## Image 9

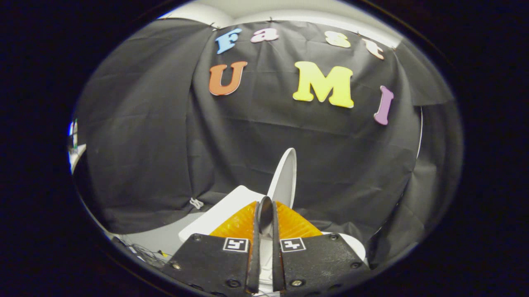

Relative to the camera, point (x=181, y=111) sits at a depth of eight hundred sixty-nine millimetres.
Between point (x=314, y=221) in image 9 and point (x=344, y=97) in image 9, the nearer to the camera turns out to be point (x=344, y=97) in image 9.
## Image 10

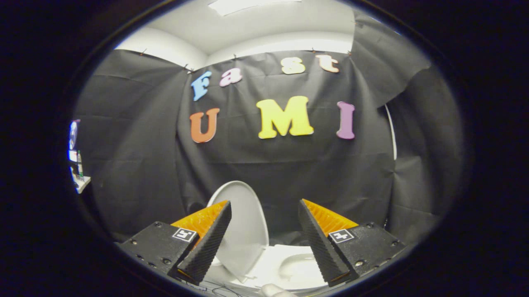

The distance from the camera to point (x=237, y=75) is one thousand thirty-six millimetres.
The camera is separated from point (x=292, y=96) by nine hundred thirty-four millimetres.
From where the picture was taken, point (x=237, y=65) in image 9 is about eight hundred twenty-one millimetres away.
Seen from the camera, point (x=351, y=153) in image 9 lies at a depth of seven hundred eighty-seven millimetres.
